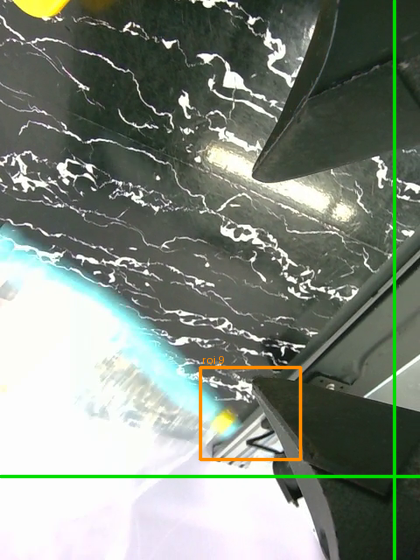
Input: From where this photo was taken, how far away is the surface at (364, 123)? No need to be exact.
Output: 9cm
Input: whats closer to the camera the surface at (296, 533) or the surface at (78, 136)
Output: the surface at (78, 136)
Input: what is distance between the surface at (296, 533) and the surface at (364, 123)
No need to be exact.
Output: 94cm
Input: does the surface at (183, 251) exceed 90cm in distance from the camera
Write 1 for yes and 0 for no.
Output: 0
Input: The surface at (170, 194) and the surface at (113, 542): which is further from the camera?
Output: the surface at (113, 542)
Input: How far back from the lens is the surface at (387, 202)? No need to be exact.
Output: 37cm
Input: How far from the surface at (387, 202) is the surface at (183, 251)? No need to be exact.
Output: 24cm
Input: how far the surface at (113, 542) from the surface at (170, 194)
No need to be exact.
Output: 64cm
